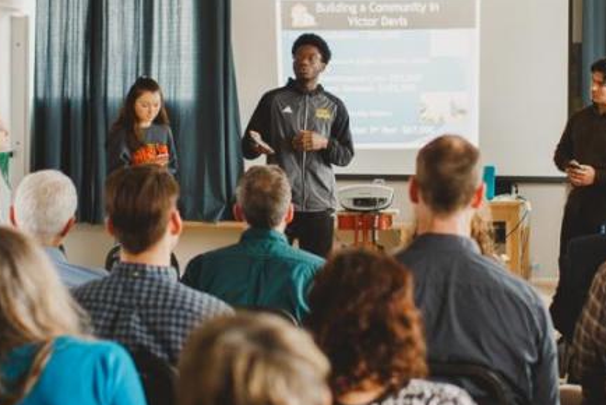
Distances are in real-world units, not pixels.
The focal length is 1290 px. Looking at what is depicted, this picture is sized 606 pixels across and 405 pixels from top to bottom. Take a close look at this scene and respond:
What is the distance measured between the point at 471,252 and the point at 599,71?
3774 millimetres

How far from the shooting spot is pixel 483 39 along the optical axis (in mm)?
10898

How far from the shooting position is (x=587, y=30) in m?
11.1

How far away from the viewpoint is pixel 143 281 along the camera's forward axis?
2742 mm

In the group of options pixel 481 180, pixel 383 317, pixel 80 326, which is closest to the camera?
pixel 383 317

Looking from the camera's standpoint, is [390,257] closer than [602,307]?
Yes

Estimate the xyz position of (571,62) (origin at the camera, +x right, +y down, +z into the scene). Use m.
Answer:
(2.35, -1.23, 11.24)

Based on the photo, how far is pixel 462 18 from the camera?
35.6 ft

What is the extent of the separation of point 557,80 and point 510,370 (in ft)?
27.7

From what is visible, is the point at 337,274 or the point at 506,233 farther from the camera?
the point at 506,233

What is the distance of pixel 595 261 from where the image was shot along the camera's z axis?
411 centimetres

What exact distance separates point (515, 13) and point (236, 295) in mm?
7756

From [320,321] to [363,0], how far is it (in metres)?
9.08

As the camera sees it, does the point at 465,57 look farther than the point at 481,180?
Yes

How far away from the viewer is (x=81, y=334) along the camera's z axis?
95.0 inches

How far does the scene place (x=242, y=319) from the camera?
4.80 feet

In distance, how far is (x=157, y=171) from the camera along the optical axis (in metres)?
3.11

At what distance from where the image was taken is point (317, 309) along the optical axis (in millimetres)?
2075

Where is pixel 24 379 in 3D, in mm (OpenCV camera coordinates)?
(-469, 297, 2205)

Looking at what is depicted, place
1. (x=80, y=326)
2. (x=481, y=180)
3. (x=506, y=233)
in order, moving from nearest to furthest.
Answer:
(x=80, y=326) → (x=481, y=180) → (x=506, y=233)

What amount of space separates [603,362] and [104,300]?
1.35m

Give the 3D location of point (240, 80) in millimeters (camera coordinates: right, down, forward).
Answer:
(-544, -1070, 11316)

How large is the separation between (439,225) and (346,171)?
317 inches
